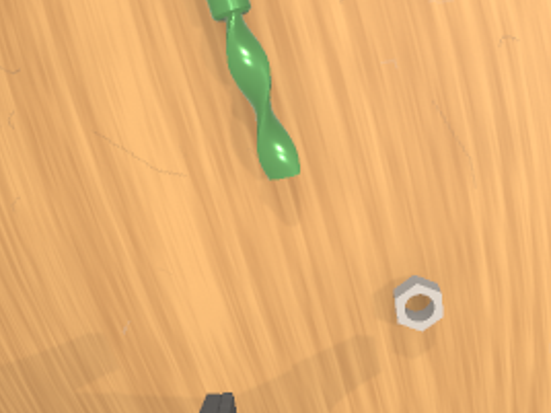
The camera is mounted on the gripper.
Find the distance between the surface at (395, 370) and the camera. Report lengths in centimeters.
approximately 15.5cm
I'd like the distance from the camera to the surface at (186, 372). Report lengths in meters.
approximately 0.163m
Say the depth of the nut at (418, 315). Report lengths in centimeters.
approximately 14.6cm
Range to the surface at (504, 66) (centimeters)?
approximately 12.9cm
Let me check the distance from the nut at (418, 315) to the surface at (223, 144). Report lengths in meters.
approximately 0.072m
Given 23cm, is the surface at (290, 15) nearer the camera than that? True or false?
true
